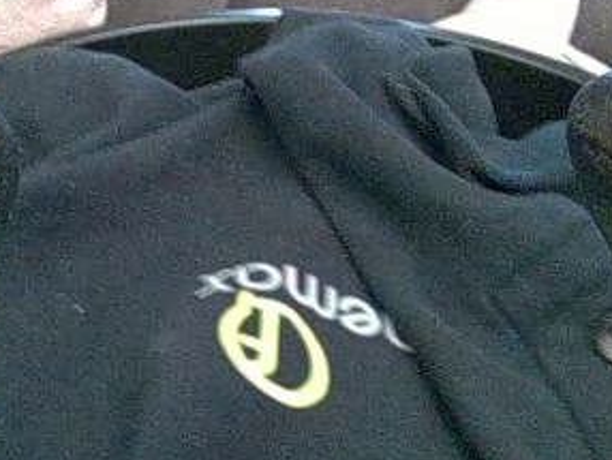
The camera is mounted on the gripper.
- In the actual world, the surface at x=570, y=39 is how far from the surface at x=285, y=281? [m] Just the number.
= 0.874
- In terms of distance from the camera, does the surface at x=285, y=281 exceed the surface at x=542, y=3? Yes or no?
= no
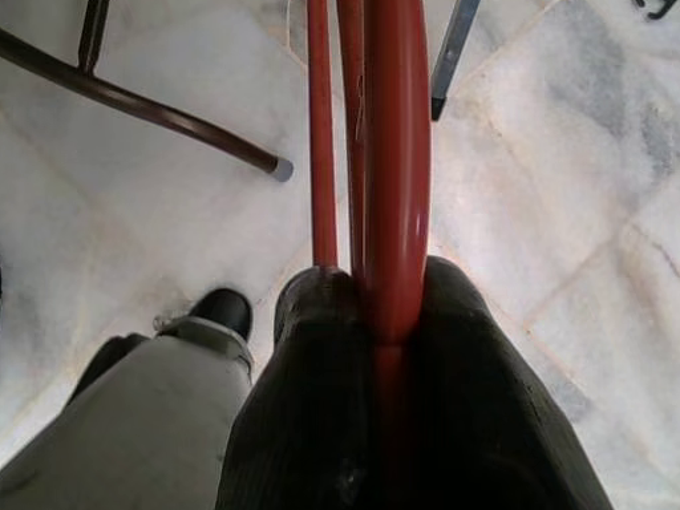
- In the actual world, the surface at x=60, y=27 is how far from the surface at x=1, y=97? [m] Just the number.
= 0.104
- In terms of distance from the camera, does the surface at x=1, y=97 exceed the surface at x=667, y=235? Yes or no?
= no
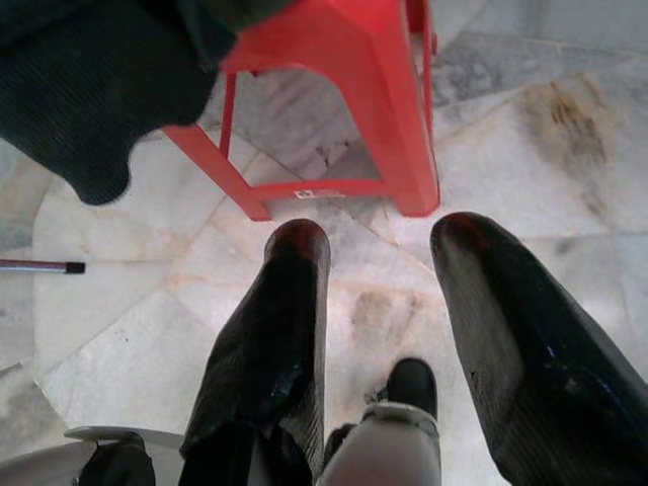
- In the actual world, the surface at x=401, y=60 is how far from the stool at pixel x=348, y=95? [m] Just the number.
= 0.052
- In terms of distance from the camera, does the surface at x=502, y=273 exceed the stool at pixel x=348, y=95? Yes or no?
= no
